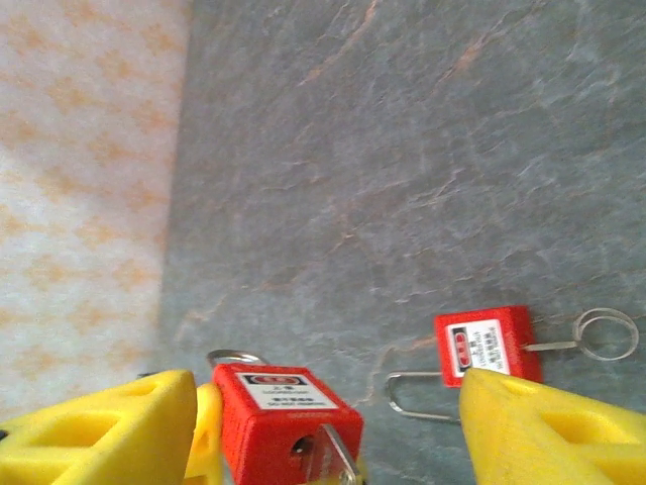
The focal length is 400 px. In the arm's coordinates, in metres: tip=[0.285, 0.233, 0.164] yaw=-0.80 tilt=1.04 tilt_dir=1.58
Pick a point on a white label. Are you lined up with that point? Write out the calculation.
White label: at (476, 346)
Where the gripper would land if lowered straight down: (571, 349)
Offset right in the picture ≈ -0.037 m
Offset up in the picture ≈ 0.000 m
Picture right, in the arm's axes = (cos(yaw), sin(yaw)) = (cos(-0.80), sin(-0.80)) = (0.697, -0.717)
Picture up, in the arm's axes = (-sin(yaw), cos(yaw)) = (0.717, 0.697)
Move = offset right * picture right + offset up * picture up = -0.037 * (0.697, -0.717) + 0.000 * (0.717, 0.697) = (-0.026, 0.027) m
Target = tip + move = (0.285, 0.233) + (-0.026, 0.027) = (0.259, 0.260) m
Length of the move = sqrt((-0.026)^2 + 0.027^2) = 0.037 m
Lined up (within 0.02 m)? 0.037 >= 0.02, so no
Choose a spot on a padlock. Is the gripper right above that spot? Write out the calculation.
Padlock: at (277, 408)
Where the gripper would land if lowered straight down: (571, 349)
Offset right in the picture ≈ -0.027 m
Offset up in the picture ≈ -0.010 m
Picture right, in the arm's axes = (cos(yaw), sin(yaw)) = (cos(-0.80), sin(-0.80)) = (0.697, -0.717)
Picture up, in the arm's axes = (-sin(yaw), cos(yaw)) = (0.717, 0.697)
Move = offset right * picture right + offset up * picture up = -0.027 * (0.697, -0.717) + (-0.010) * (0.717, 0.697) = (-0.026, 0.012) m
Target = tip + move = (0.285, 0.233) + (-0.026, 0.012) = (0.259, 0.245) m
Length of the move = sqrt((-0.026)^2 + 0.012^2) = 0.029 m
Lined up (within 0.02 m)? 0.029 >= 0.02, so no
